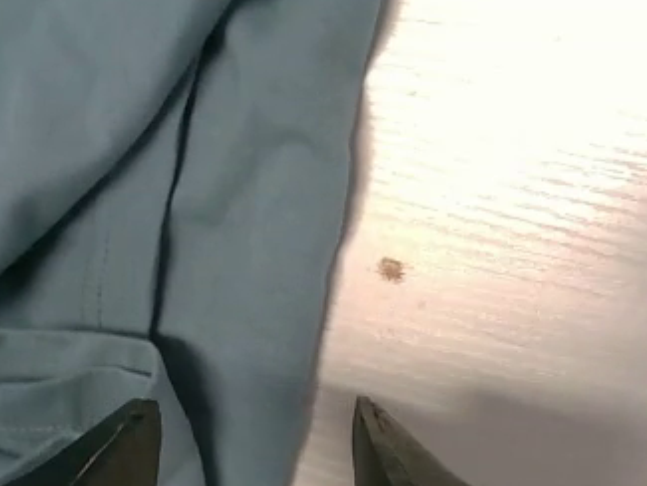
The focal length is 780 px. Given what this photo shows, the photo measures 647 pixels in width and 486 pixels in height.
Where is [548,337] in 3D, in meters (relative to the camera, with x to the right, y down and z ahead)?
(0.050, 0.021, 0.174)

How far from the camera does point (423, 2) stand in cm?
18.3

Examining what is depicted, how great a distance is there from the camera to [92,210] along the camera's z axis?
214 millimetres

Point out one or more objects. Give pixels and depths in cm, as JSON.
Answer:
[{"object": "blue cloth", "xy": [8, 142], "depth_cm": 20.6}]

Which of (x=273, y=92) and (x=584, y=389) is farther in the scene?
(x=273, y=92)

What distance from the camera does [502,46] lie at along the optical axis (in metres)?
0.176

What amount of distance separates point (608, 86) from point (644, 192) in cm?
2.3

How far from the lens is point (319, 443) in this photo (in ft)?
0.648

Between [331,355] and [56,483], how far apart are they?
0.348 feet

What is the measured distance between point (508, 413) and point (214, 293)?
81 mm

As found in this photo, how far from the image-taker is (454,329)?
7.18 inches

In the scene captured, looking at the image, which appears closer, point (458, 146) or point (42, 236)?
point (458, 146)

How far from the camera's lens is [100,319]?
0.219 meters

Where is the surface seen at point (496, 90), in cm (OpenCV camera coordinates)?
(3.8, -3.3, 17.7)

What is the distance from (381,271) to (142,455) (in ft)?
0.266

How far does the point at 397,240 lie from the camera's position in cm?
18.7

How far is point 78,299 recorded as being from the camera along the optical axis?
8.67 inches
